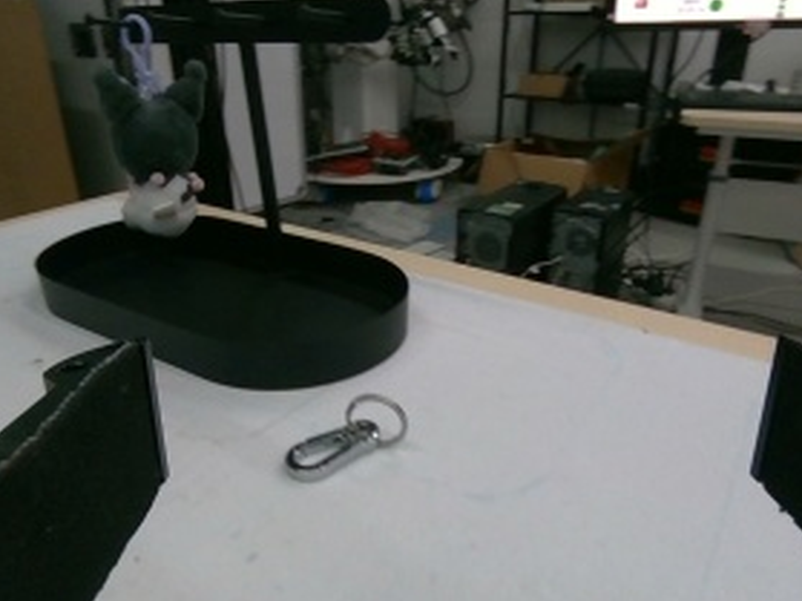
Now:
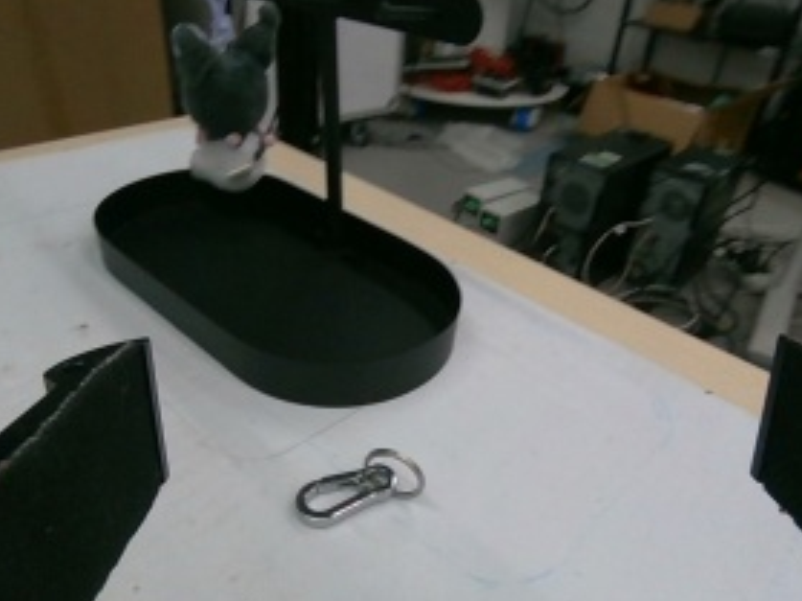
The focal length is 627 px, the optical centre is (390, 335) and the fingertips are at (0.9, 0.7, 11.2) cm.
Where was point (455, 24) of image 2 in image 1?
[365, 25]
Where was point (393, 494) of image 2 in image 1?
[378, 444]
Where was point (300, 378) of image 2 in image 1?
[269, 364]
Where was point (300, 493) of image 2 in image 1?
[287, 455]
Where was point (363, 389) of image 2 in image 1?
[331, 367]
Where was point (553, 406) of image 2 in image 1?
[511, 359]
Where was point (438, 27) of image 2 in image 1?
[351, 30]
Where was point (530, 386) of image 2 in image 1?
[486, 347]
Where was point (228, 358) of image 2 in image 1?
[193, 364]
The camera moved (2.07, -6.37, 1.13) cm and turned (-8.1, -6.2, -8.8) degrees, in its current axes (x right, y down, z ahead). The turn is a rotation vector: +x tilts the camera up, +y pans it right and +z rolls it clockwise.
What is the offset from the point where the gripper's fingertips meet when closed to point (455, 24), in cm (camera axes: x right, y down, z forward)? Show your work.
Same point in image 1: (365, 25)
Lens distortion: small
Without the rotation = (365, 25) rotated by (8.1, 6.2, 8.8) degrees = (493, -91)
Disparity in y = -91 - 24 = -115 px
Pixels from centre = -91 - 335 = -426 px
Depth = (focal length * move down - pixels from centre * move ahead) / disparity = (627 * (-6.37) - (-426) * 1.13) / (-115) = (-3993.99 - (-481.38)) / (-115) = -3512.61 / (-115) = 30.5 cm
Right of the camera = (x - centre x) * depth / focal length = (455 - 390) * 30.5 / 627 = 3.2 cm
Down from the camera = (y - centre y) * depth / focal length = (24 - 335) * 30.5 / 627 = -15.1 cm
From the fingertips = (right, down, depth) - fingertips = (3.2, -15.1, 30.5) - (0.9, 0.7, 11.2) = (2.3, -15.8, 19.3) cm
Is that point where the fingertips would close? no
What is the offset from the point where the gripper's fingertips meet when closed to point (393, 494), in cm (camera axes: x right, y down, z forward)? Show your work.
Same point in image 1: (378, 444)
Lens distortion: small
Without the rotation = (378, 444) rotated by (8.1, 6.2, 8.8) degrees = (436, 357)
Disparity in y = 357 - 494 = -137 px
Pixels from centre = 357 - 335 = 22 px
Depth = (focal length * move down - pixels from centre * move ahead) / disparity = (627 * (-6.37) - 22 * 1.13) / (-137) = (-3993.99 - 24.86) / (-137) = -4018.85 / (-137) = 29.3 cm
Right of the camera = (x - centre x) * depth / focal length = (393 - 390) * 29.3 / 627 = 0.1 cm
Down from the camera = (y - centre y) * depth / focal length = (494 - 335) * 29.3 / 627 = 7.4 cm
From the fingertips = (right, down, depth) - fingertips = (0.1, 7.4, 29.3) - (0.9, 0.7, 11.2) = (-0.8, 6.7, 18.1) cm
Is that point where the fingertips would close? no
